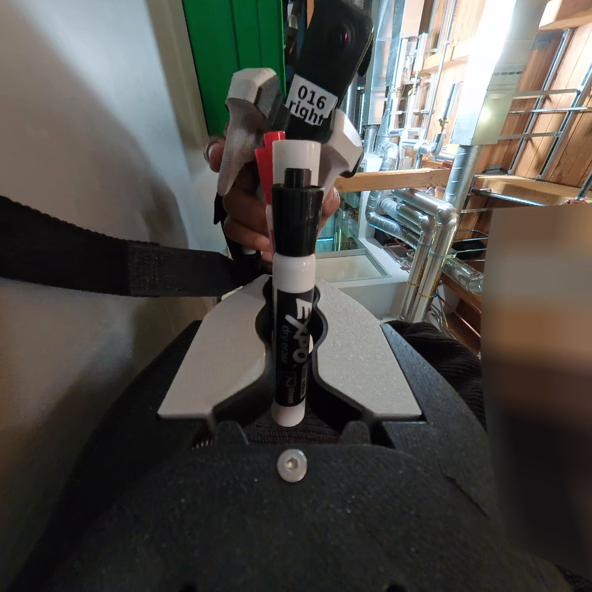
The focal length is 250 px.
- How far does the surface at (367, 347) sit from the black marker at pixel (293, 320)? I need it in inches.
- 1.3 in
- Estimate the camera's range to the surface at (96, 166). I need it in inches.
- 4.1 in
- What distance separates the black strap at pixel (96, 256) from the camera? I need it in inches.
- 3.4 in
